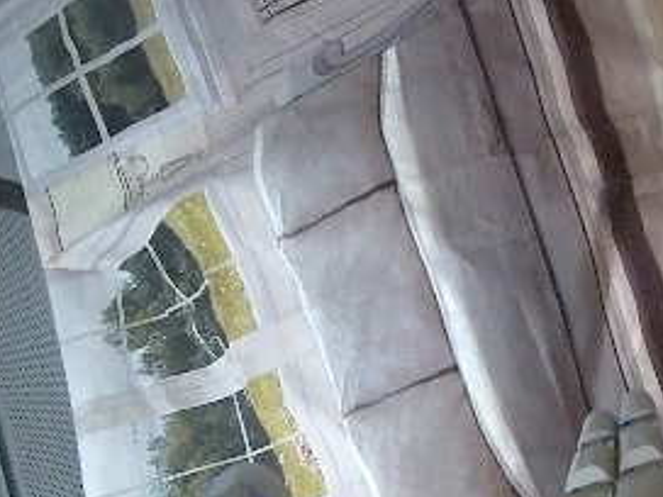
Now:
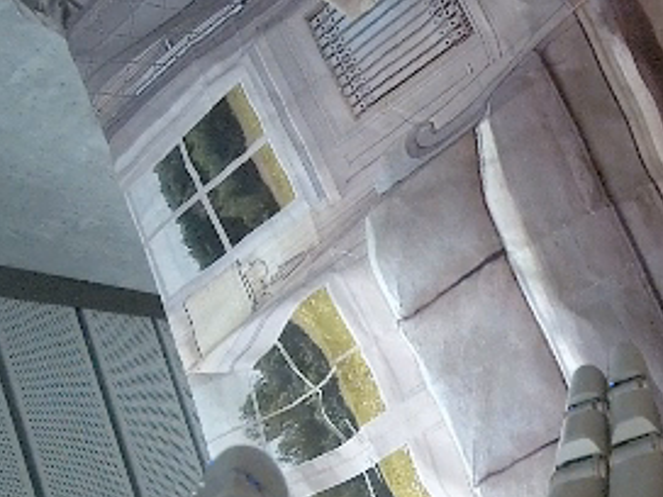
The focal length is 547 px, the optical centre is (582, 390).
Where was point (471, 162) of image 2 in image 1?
[372, 86]
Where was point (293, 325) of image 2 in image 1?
[166, 227]
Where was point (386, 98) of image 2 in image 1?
[297, 8]
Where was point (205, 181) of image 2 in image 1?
[85, 60]
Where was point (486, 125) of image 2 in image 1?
[392, 52]
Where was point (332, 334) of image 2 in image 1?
[207, 243]
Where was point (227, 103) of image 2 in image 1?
out of view
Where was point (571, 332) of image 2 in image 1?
[454, 273]
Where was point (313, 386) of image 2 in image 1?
[184, 297]
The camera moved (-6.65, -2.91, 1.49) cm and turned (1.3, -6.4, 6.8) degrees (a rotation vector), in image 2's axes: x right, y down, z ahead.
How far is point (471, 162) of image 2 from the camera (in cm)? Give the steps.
Same point in image 1: (372, 86)
Lens distortion: small, but non-square pixels can throw off triangulation
Estimated depth ≈ 58.7 cm
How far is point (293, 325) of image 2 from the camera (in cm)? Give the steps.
Same point in image 1: (166, 227)
Lens distortion: small, but non-square pixels can throw off triangulation
Estimated depth ≈ 66.2 cm
